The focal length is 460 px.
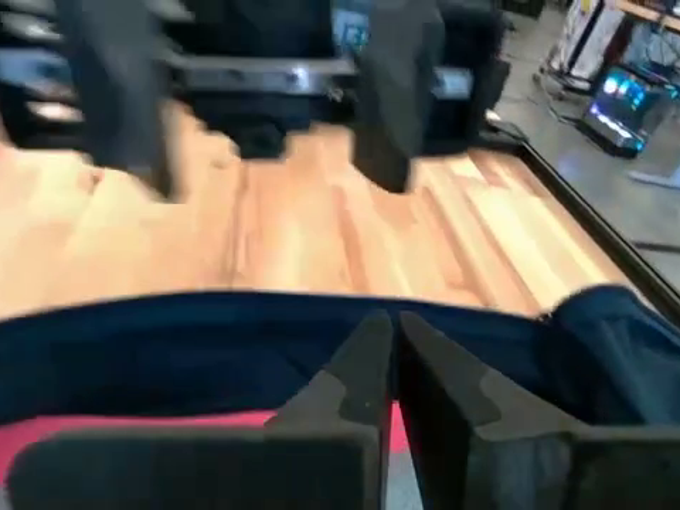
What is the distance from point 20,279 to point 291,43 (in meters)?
0.265

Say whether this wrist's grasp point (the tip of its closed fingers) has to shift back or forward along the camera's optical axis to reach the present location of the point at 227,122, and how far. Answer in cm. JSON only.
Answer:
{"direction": "forward", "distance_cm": 7.4}

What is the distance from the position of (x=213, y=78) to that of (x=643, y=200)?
3.022 metres

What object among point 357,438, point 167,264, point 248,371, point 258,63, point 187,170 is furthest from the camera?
point 187,170

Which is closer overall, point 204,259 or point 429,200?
point 204,259

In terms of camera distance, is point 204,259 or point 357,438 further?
point 204,259

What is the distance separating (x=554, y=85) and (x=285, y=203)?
422.4 centimetres

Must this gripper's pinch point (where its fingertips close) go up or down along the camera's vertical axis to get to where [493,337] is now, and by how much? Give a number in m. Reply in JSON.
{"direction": "down", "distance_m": 0.038}

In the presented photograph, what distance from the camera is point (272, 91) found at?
0.176m

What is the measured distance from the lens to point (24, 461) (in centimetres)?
3.5

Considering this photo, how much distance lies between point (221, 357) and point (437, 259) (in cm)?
24.5

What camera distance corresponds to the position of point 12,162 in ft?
1.355

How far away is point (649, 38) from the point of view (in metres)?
3.080

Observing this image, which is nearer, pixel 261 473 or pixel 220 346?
pixel 261 473

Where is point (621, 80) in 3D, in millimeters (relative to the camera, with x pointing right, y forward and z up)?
(1951, 3124, 1212)

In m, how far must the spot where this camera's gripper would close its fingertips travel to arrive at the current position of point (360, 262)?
0.301

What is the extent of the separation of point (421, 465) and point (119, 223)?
1.191 feet

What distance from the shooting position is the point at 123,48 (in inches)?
4.60

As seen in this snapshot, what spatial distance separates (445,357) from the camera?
3.11 inches

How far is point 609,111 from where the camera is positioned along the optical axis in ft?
10.525

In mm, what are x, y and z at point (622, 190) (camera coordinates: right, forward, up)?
(1651, 2637, 376)

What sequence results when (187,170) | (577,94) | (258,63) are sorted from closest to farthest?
(258,63) → (187,170) → (577,94)

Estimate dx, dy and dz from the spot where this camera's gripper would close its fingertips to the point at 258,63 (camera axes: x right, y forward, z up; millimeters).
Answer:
(-43, 59, 88)

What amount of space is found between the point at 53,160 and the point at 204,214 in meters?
0.152

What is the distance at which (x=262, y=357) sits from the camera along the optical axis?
264mm

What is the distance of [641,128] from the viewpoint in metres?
3.035

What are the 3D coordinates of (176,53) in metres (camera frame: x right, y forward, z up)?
(-0.057, 0.162, 0.070)
